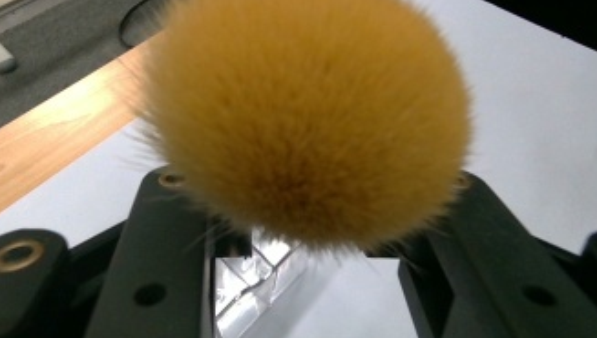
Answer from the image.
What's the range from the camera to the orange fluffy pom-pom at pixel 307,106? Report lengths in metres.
Roughly 0.055 m from the viewpoint.
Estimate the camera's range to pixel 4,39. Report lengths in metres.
I'd say 1.280 m.
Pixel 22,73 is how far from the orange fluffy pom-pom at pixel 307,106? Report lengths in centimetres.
Straight line: 148.8 cm.
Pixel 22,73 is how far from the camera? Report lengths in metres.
1.205 m, roughly.
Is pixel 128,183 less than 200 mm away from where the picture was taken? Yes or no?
No.
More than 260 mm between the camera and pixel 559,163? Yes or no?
Yes.
